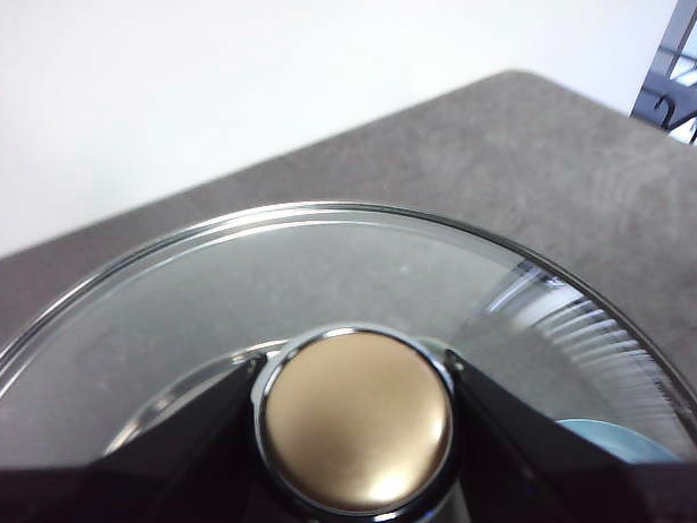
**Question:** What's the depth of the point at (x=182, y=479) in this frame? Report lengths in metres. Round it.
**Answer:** 0.08 m.

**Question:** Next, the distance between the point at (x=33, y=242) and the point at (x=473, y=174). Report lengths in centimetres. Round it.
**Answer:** 57 cm.

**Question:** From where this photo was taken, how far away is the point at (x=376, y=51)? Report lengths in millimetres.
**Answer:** 766 mm.

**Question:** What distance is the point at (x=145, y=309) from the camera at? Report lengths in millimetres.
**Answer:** 184 mm.

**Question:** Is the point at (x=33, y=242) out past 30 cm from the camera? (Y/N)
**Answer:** Y.

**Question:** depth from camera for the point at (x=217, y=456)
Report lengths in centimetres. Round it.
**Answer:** 9 cm.

